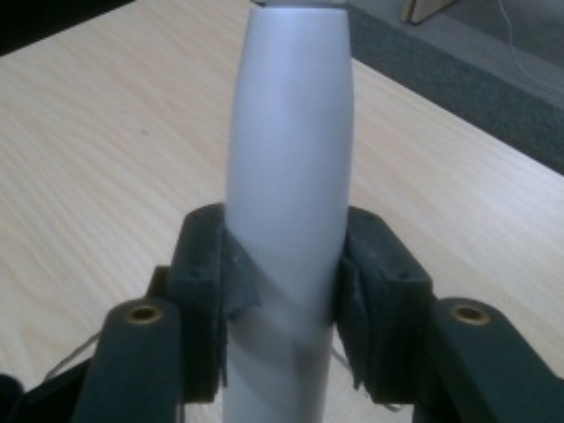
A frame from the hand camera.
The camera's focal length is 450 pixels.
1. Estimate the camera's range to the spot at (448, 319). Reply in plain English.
The camera's distance to the spot at (448, 319) comes out to 71 millimetres.
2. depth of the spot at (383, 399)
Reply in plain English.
Seen from the camera, the spot at (383, 399) lies at a depth of 80 millimetres.
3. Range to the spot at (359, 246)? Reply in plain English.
The camera is separated from the spot at (359, 246) by 88 millimetres.
